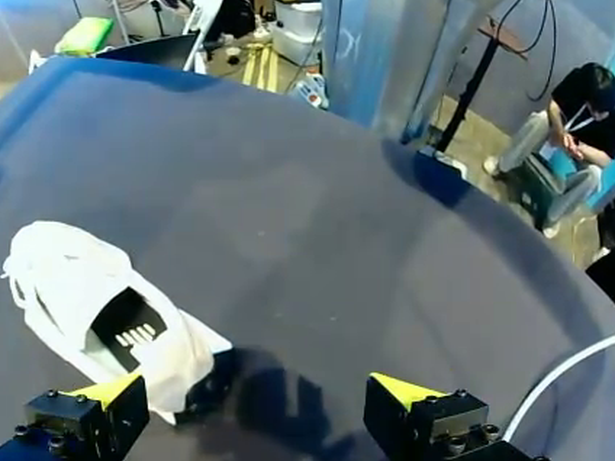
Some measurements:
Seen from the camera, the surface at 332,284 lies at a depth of 305 mm.
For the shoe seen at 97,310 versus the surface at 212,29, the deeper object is the surface at 212,29.
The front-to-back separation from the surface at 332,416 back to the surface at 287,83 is 1555 mm.
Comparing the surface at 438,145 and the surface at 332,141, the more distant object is the surface at 438,145.
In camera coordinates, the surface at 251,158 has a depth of 380 mm.
